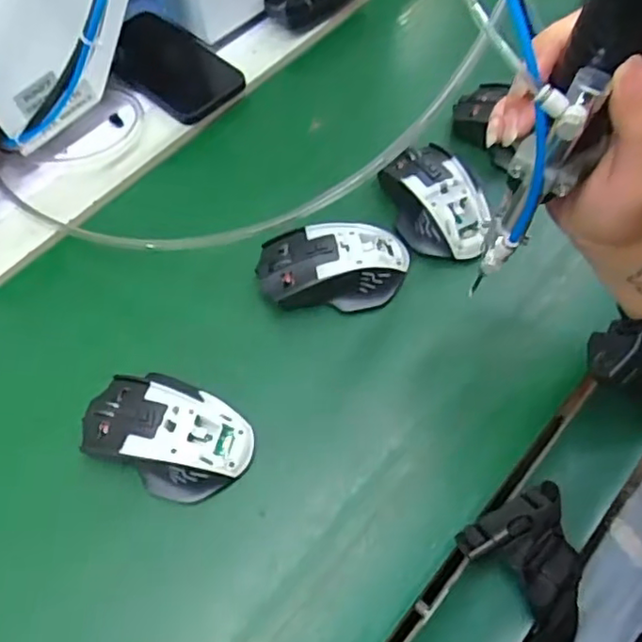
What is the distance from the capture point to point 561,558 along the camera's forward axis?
1.266 feet

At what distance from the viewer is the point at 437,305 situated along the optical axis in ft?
1.614

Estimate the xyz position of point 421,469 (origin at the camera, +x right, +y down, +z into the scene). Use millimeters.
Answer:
(70, 103, 435)

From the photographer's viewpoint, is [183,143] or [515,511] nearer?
[515,511]

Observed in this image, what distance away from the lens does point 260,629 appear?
383 millimetres

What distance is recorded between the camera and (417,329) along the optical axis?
484mm

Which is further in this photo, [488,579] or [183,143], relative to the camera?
[183,143]

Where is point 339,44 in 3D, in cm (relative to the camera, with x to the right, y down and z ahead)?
(2.0, -29.4, 66.6)

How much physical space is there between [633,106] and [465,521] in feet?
0.912

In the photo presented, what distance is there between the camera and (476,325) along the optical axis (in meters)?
0.483

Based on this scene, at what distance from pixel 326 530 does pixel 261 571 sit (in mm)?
49

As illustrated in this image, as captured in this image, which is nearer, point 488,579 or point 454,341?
point 488,579

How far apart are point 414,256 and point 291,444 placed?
0.599ft

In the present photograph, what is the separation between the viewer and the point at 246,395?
1.486 feet

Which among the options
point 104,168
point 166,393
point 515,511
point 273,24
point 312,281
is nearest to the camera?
point 515,511

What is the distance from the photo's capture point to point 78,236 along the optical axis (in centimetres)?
51.4

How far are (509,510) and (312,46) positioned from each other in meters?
0.501

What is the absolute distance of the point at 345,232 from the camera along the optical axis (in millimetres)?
487

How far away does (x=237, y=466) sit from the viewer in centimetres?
42.5

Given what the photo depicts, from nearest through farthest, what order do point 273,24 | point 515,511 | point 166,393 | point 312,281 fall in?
1. point 515,511
2. point 166,393
3. point 312,281
4. point 273,24

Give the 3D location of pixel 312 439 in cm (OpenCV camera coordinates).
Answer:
(-0.6, 8.3, 44.2)

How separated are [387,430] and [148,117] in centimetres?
37.2

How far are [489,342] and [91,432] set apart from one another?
0.295m
